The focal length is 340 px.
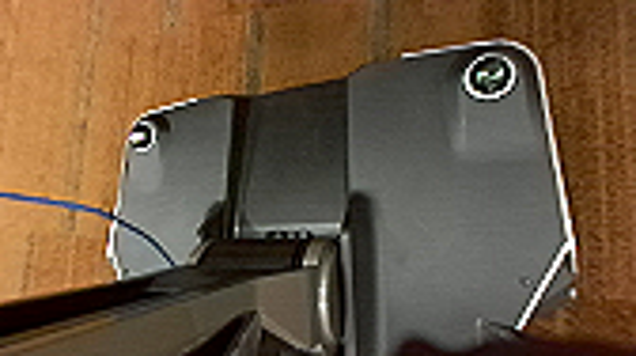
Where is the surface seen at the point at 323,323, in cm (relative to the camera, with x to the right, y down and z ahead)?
(0.6, 14.1, 33.1)

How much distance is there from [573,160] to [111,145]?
1136 mm

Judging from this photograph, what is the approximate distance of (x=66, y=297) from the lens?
0.734 ft

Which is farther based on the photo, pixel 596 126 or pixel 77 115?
pixel 77 115

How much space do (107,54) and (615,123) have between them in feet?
4.168

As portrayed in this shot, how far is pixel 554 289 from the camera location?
0.352 m

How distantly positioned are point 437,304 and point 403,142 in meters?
0.190

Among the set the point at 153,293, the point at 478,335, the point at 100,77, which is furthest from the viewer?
the point at 100,77

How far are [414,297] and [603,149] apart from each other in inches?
18.66

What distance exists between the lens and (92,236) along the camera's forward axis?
3.309ft

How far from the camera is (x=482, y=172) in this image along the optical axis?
1.270 feet

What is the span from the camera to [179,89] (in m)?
0.927

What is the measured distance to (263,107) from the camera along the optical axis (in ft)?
1.868

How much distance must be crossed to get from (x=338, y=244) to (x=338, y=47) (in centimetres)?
54.4

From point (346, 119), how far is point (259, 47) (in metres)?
0.472

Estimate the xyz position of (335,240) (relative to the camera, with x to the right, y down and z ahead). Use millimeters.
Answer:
(19, 70, 383)

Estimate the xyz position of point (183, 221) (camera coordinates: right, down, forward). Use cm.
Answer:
(-20.5, 6.7, 52.3)

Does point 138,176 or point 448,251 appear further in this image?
point 138,176

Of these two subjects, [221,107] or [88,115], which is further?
[88,115]

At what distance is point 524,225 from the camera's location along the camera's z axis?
1.194 ft

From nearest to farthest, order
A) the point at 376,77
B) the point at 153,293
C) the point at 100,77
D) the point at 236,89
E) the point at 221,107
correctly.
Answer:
the point at 153,293 < the point at 376,77 < the point at 221,107 < the point at 236,89 < the point at 100,77

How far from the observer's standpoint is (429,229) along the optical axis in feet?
1.285

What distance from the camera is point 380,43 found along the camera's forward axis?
74.7 cm
